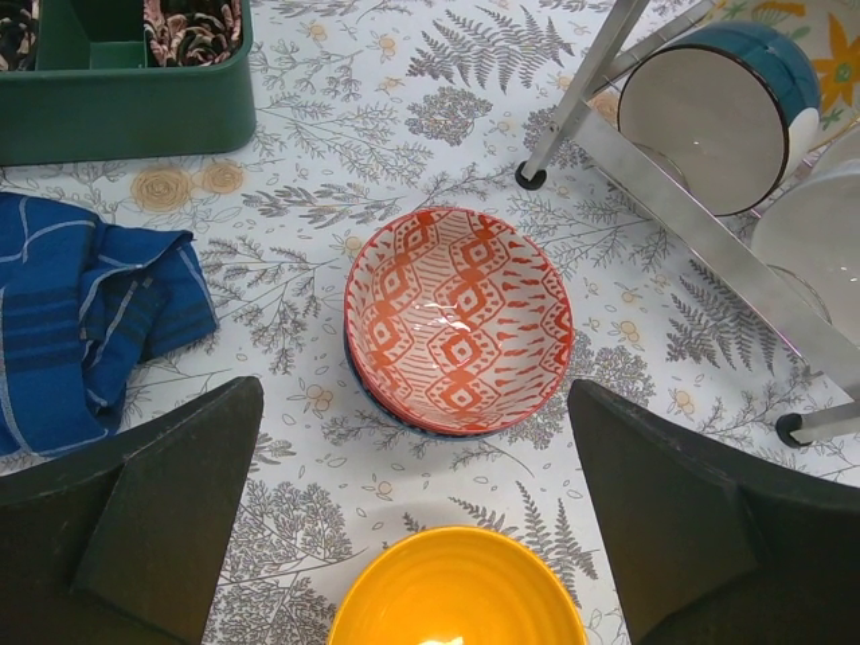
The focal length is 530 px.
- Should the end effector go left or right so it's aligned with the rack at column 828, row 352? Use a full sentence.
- With the gripper as reference, the rack at column 828, row 352 sits to the right.
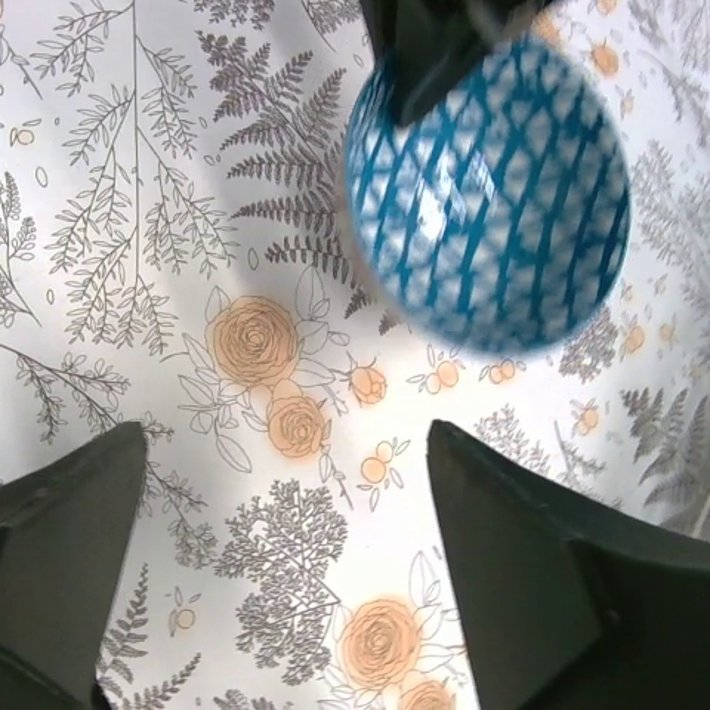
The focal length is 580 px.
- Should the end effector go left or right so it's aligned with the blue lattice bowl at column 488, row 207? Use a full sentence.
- With the gripper as reference, the blue lattice bowl sits to the right.
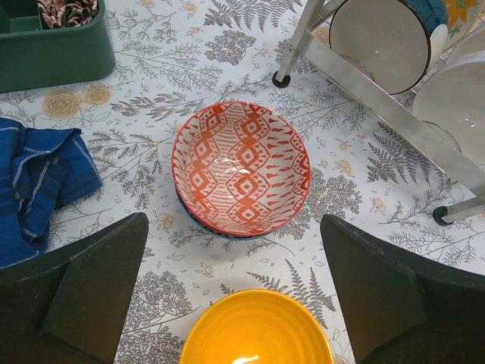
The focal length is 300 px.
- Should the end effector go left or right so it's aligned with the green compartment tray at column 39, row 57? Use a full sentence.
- With the gripper as reference, the green compartment tray sits to the left.
